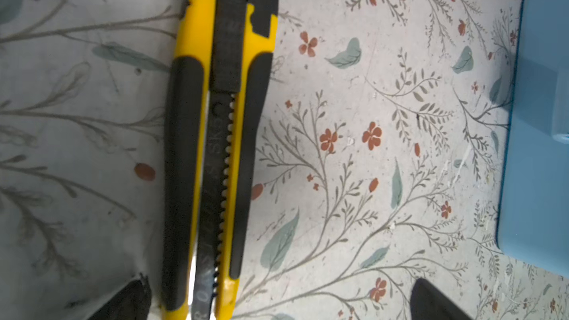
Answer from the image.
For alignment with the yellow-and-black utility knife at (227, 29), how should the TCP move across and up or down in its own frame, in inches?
Left 0.7 inches, up 3.1 inches
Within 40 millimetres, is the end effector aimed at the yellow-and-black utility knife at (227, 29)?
Nope
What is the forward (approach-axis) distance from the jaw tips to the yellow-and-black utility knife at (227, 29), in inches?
Around 1.9 inches
